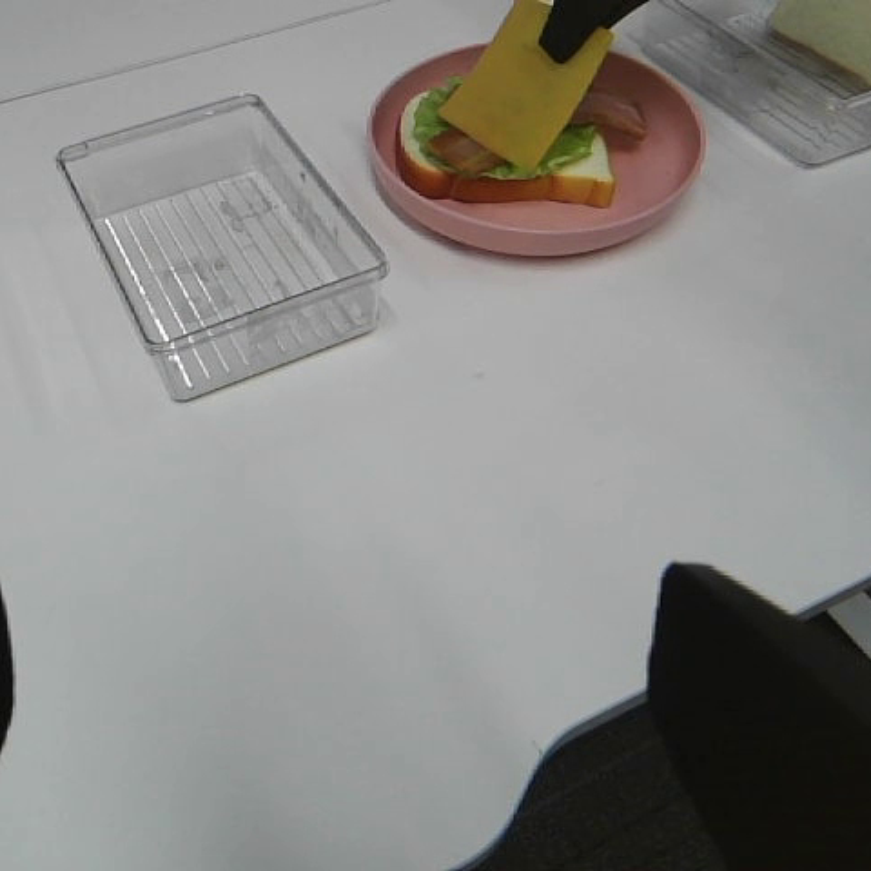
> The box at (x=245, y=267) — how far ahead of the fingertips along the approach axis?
In the pointing direction, the distance still to close between the jaws and the box at (x=245, y=267) is 0.432 meters.
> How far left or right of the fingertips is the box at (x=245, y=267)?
Seen from the wrist camera, the box at (x=245, y=267) is offset from the fingertips by 0.044 meters left.
